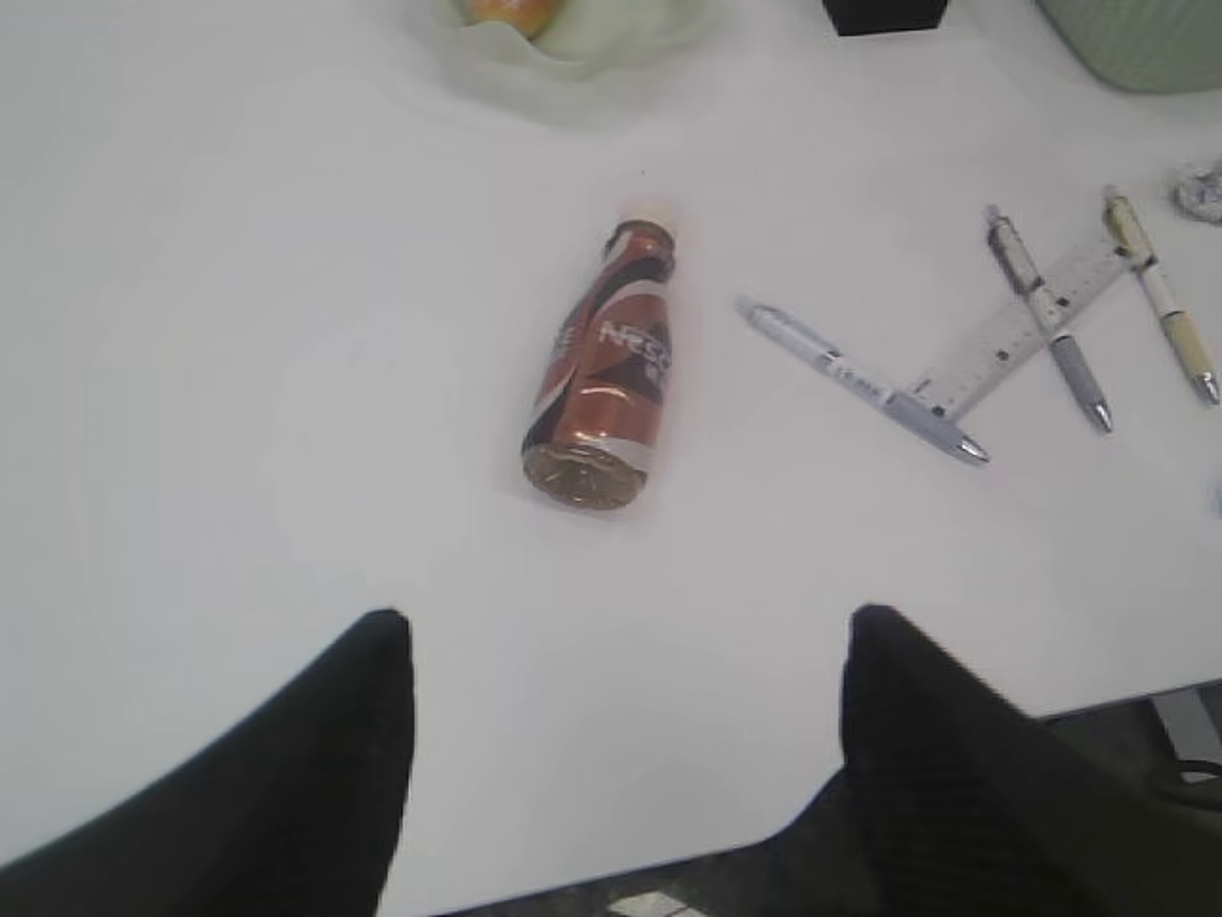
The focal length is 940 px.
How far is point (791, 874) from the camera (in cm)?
37.9
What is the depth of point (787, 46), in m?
0.608
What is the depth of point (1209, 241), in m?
0.554
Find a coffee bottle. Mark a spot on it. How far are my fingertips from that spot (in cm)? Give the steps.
Where the fingertips would meet: at (629, 674), depth ≈ 12.0 cm
Coffee bottle: at (606, 365), depth ≈ 41.6 cm
Ahead = object depth - fingertip depth = 41.6 - 12.0 = 29.6 cm
Right of the fingertips ≈ -0.5 cm
Down from the fingertips ≈ -5.9 cm
Straight-line distance = √(ahead² + right² + down²) = √(29.6² + (-0.5)² + (-5.9)²) = 30.2 cm
